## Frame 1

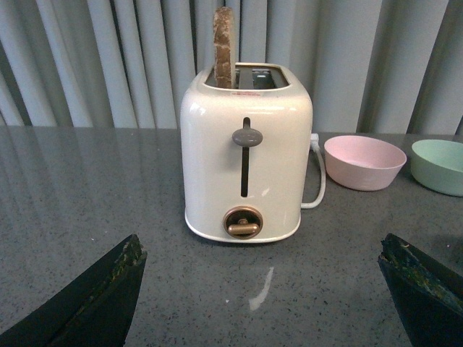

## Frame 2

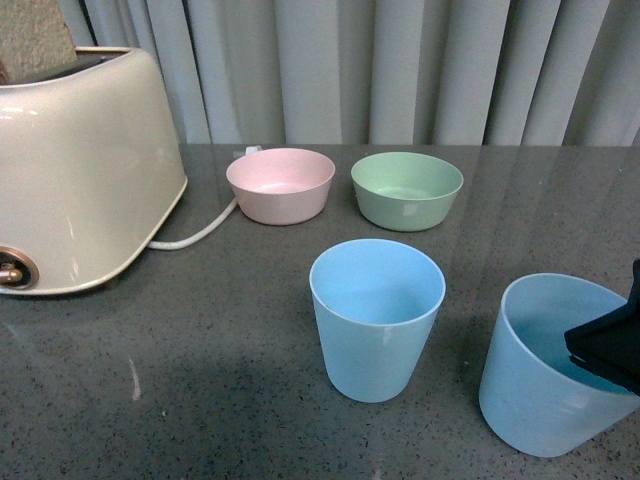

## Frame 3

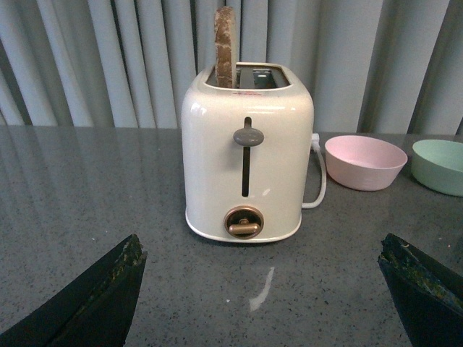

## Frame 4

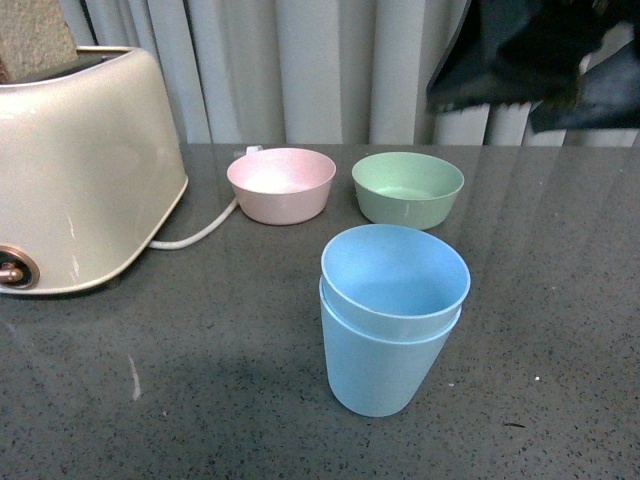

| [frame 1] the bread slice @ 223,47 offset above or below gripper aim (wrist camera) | 38 mm up |
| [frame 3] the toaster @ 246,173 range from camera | 259 mm |
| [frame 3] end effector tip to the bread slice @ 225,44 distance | 250 mm |
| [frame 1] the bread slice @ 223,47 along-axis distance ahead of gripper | 244 mm |
